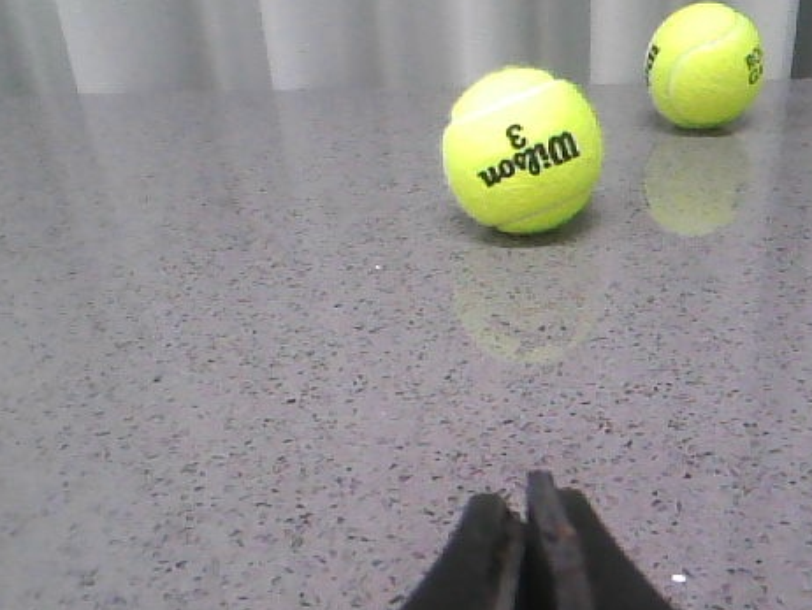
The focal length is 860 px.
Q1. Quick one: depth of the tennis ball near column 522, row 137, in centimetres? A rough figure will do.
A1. 34 cm

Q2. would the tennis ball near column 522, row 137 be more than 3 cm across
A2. yes

